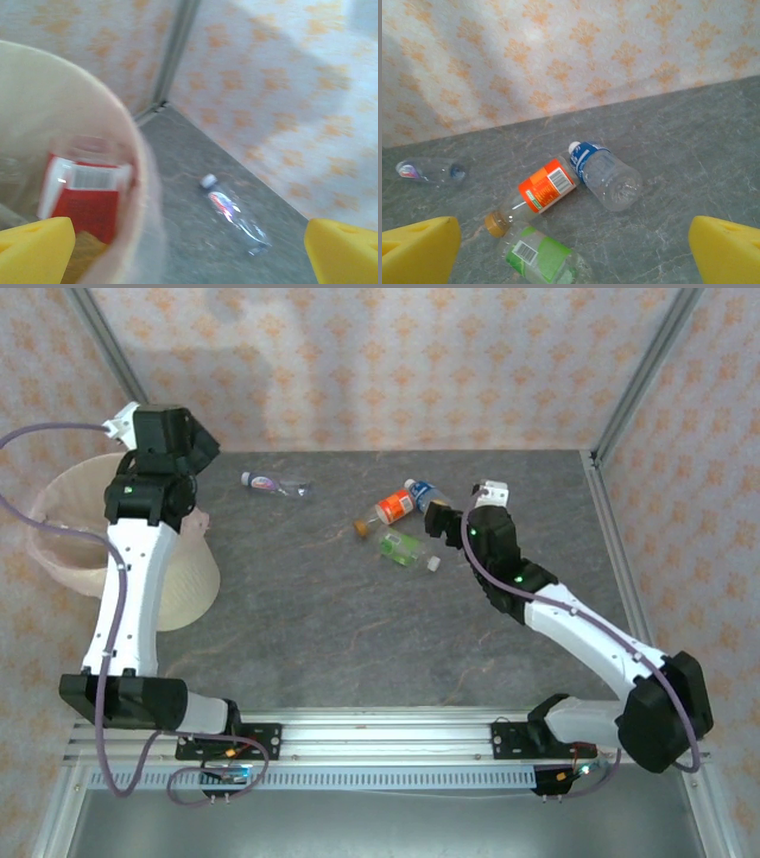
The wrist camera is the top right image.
What's the fingertip-to-target distance if the target is the orange-label bottle at column 544, row 188? Tell me briefly.

Looks like 26.3 cm.

